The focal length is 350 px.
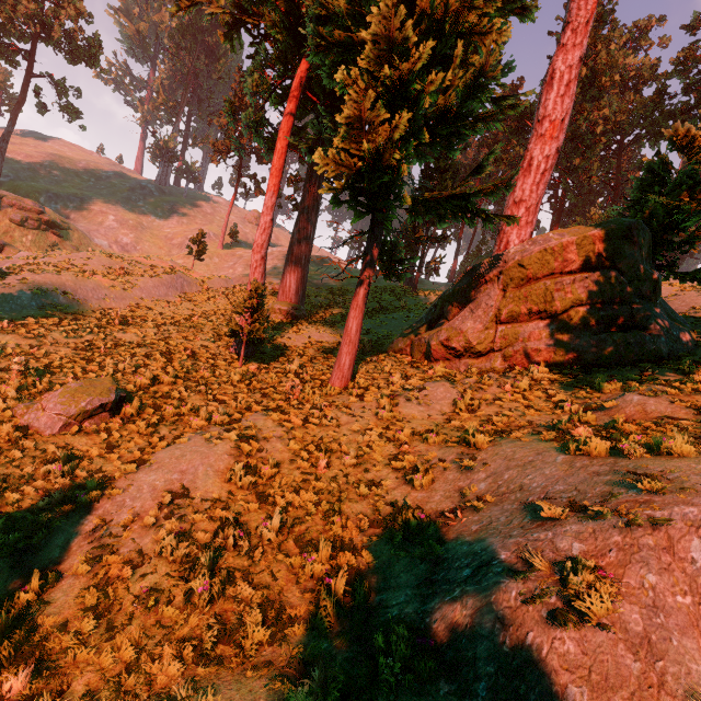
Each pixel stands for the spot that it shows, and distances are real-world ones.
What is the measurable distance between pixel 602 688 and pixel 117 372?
525 inches

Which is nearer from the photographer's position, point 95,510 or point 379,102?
point 95,510

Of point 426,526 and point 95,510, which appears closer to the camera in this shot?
point 426,526

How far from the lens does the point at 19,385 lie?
31.9 ft

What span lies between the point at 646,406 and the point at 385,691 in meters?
7.84

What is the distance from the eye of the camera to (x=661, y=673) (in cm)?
282

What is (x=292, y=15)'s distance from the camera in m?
15.0

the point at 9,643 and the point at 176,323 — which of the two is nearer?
the point at 9,643

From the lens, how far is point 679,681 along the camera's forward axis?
9.04 feet

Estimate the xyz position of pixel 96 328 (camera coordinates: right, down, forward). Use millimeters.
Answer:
(-11196, -991, 15477)

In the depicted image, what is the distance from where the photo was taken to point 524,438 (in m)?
6.62

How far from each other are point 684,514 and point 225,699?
194 inches

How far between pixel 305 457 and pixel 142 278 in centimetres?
2132

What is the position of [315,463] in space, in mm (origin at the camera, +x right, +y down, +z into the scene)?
(-711, 2335, 7219)

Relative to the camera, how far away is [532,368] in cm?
1146

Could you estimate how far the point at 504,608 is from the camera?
11.2 feet

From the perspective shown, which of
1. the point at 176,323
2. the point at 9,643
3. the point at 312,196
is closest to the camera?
the point at 9,643

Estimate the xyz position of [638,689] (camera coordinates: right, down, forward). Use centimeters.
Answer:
(228, 269, 278)

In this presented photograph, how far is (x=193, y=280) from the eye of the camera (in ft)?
87.4

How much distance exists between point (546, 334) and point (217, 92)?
9619 cm

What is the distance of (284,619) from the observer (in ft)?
14.2

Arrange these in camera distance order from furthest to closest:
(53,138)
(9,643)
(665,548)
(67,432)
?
(53,138) → (67,432) → (9,643) → (665,548)

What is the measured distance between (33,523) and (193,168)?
78.7 m
